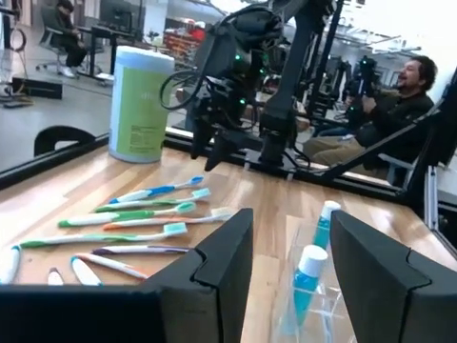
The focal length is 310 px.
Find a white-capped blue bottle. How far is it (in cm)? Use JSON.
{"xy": [314, 255], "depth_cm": 33.5}
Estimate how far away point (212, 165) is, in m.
0.558
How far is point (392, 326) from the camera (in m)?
0.065
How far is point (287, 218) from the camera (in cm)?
63.4
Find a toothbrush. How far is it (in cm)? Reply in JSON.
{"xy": [168, 189], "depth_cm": 60.9}
